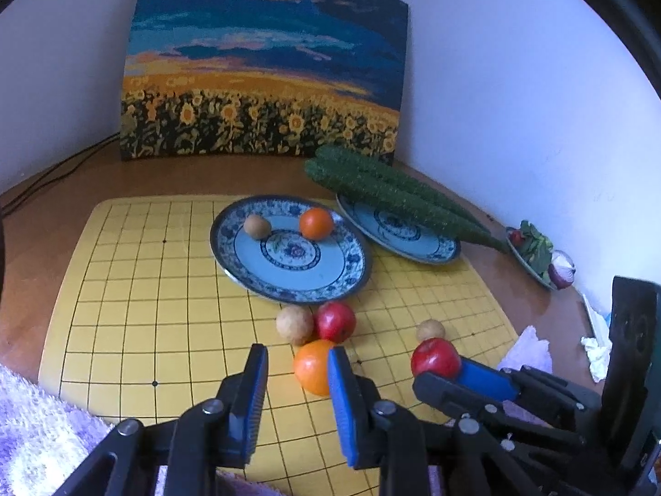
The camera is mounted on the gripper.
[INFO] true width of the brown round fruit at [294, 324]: 2.5cm
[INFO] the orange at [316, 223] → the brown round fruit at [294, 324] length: 11.2cm
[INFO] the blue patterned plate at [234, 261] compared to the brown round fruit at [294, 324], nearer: the brown round fruit
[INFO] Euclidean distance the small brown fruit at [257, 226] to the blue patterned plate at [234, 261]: 4.0cm
